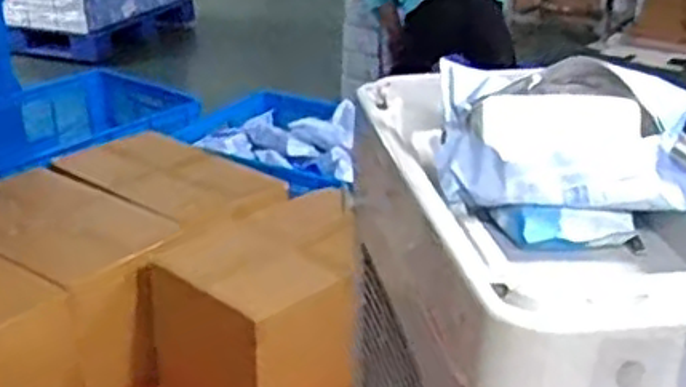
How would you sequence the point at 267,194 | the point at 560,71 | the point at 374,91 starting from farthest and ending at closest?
the point at 267,194 → the point at 374,91 → the point at 560,71

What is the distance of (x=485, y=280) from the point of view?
0.690 meters

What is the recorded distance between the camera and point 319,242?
2155 mm

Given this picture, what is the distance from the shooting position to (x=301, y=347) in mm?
1841

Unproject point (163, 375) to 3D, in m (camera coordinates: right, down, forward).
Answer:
(-0.392, 0.397, 1.957)

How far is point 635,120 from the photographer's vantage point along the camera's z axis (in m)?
0.868

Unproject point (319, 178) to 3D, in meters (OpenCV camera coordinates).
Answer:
(-0.068, -0.042, 2.537)

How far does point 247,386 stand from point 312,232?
458 mm

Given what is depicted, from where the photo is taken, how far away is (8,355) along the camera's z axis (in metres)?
1.758

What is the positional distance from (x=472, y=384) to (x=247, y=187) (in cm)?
157.7

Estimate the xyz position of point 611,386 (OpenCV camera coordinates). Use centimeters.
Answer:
(19.3, 13.9, 64.9)

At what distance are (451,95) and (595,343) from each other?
372mm

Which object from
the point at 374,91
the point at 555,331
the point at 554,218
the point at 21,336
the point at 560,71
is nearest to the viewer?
the point at 555,331

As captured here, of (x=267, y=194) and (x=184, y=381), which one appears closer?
(x=184, y=381)

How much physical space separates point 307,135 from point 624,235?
5.707 feet

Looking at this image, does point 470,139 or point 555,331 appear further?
point 470,139

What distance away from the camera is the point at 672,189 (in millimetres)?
856

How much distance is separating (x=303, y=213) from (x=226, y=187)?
8.43 inches

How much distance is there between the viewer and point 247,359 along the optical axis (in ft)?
5.912

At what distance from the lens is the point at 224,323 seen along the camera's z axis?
1805 mm

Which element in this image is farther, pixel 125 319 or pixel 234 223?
pixel 234 223

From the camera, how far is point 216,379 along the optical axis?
1.875 meters

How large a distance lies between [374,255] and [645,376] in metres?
0.452
